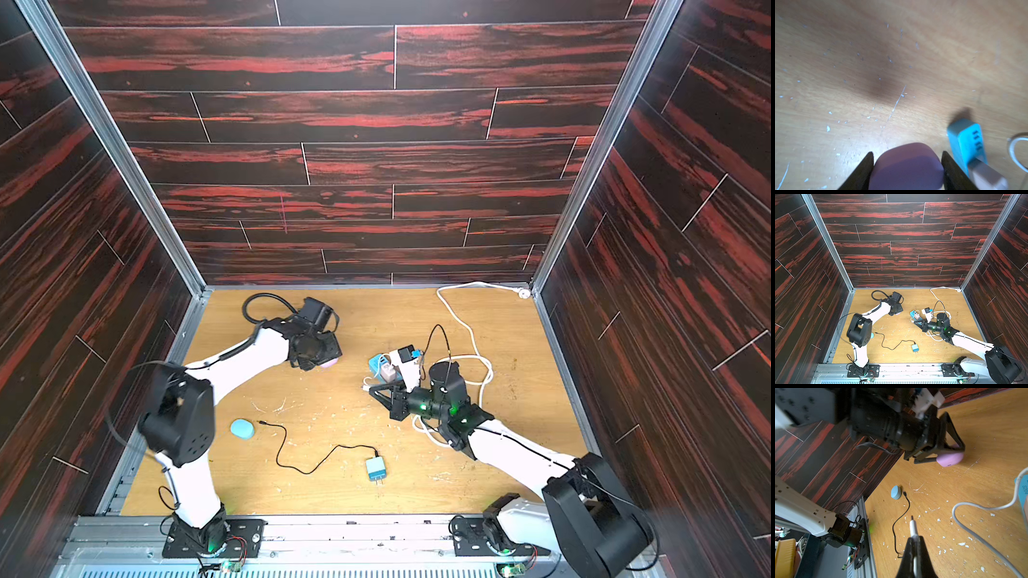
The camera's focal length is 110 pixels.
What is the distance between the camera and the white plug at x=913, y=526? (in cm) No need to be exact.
Approximately 10 cm.
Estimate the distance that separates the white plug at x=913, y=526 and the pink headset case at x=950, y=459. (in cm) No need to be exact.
Approximately 18 cm.
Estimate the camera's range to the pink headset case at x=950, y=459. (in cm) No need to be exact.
Approximately 22 cm.
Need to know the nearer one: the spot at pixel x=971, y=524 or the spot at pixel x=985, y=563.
The spot at pixel x=985, y=563.
